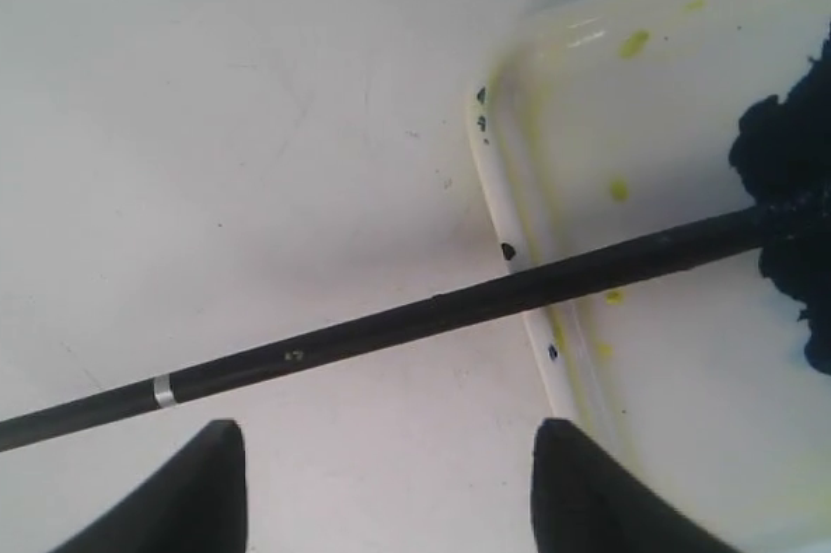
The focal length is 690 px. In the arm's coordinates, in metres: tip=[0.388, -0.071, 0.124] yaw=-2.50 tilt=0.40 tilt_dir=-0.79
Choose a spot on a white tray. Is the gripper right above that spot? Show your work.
White tray: pixel (517, 262)
Where the gripper would land: (404, 394)
Error right in the picture ≈ 0.035 m
Error up in the picture ≈ 0.042 m
Picture right, in the arm's axes = (cos(yaw), sin(yaw)) = (cos(-2.50), sin(-2.50)) = (-0.801, -0.598)
Picture up, in the arm's axes = (-sin(yaw), cos(yaw)) = (0.598, -0.801)
Move = error right × picture right + error up × picture up = 0.035 × (-0.801, -0.598) + 0.042 × (0.598, -0.801) = (-0.003, -0.055) m
Goal = tip + move = (0.388, -0.071) + (-0.003, -0.055) = (0.385, -0.126) m
Distance to move = √((-0.003)² + (-0.055)²) = 0.055 m
Lined up (within 0.02 m)? 0.055 ≥ 0.02, so no
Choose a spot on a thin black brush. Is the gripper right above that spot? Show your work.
Thin black brush: pixel (397, 322)
Where the gripper would land: (404, 394)
Error right in the picture ≈ -0.001 m
Error up in the picture ≈ 0.023 m
Picture right, in the arm's axes = (cos(yaw), sin(yaw)) = (cos(-2.50), sin(-2.50)) = (-0.801, -0.598)
Picture up, in the arm's axes = (-sin(yaw), cos(yaw)) = (0.598, -0.801)
Move = error right × picture right + error up × picture up = -0.001 × (-0.801, -0.598) + 0.023 × (0.598, -0.801) = (0.015, -0.018) m
Goal = tip + move = (0.388, -0.071) + (0.015, -0.018) = (0.403, -0.089) m
Distance to move = √(0.015² + (-0.018)²) = 0.023 m
Lined up (within 0.02 m)? 0.023 ≥ 0.02, so no
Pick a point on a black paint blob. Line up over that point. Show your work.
Black paint blob: pixel (789, 191)
Where the gripper would land: (404, 394)
Error right in the picture ≈ 0.121 m
Error up in the picture ≈ 0.065 m
Picture right, in the arm's axes = (cos(yaw), sin(yaw)) = (cos(-2.50), sin(-2.50)) = (-0.801, -0.598)
Picture up, in the arm's axes = (-sin(yaw), cos(yaw)) = (0.598, -0.801)
Move = error right × picture right + error up × picture up = 0.121 × (-0.801, -0.598) + 0.065 × (0.598, -0.801) = (-0.058, -0.124) m
Goal = tip + move = (0.388, -0.071) + (-0.058, -0.124) = (0.330, -0.195) m
Distance to move = √((-0.058)² + (-0.124)²) = 0.137 m
Lined up already (within 0.02 m)? 0.137 ≥ 0.02, so no
